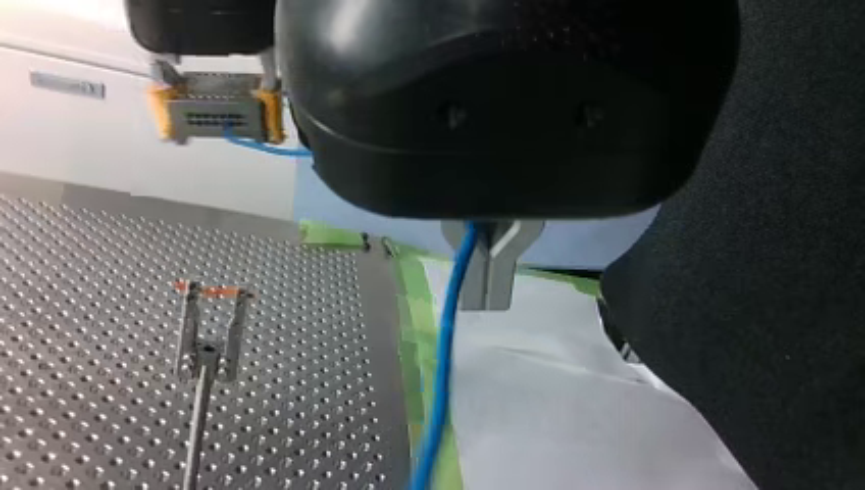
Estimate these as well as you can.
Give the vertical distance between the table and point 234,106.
254 millimeters
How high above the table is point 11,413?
0 millimeters
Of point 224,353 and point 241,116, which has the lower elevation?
Point 224,353
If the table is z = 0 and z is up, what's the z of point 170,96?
251 millimeters
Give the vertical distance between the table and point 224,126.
242 millimeters
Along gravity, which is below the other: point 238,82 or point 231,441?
Point 231,441
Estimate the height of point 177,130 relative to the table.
235 millimeters
